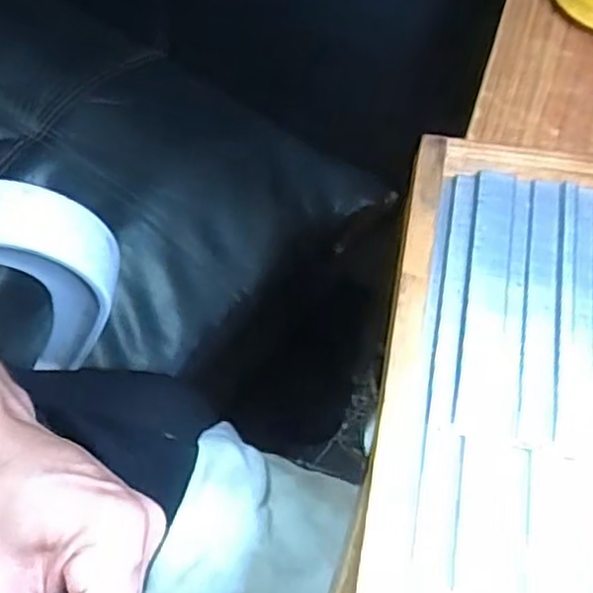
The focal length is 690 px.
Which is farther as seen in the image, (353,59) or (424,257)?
(353,59)

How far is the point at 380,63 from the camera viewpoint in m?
0.821

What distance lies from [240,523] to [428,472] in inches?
7.64

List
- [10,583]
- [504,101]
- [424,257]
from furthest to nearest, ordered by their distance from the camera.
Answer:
[504,101] > [424,257] > [10,583]

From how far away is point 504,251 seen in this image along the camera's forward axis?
332 mm

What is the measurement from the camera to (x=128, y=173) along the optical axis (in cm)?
78.7

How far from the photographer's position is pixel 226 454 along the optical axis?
472mm

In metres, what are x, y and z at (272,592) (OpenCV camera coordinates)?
(-0.016, 0.187, 0.426)

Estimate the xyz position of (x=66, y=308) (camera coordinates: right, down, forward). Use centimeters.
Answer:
(-18.8, 1.0, 54.0)

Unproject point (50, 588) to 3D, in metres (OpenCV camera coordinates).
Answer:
(-0.092, 0.110, 0.243)

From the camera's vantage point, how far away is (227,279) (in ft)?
2.478

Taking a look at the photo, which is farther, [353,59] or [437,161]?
[353,59]

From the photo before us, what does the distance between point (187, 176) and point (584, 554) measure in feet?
1.905

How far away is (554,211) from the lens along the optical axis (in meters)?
0.344

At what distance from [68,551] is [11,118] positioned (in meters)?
0.719

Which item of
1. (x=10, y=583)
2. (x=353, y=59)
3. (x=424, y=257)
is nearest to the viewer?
(x=10, y=583)

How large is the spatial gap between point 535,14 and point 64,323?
394mm

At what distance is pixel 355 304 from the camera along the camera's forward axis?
0.858 meters

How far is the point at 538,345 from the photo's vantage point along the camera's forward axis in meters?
0.310

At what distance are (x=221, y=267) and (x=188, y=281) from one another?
4.2 cm

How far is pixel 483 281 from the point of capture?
321 millimetres

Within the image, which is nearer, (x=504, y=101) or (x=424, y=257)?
(x=424, y=257)
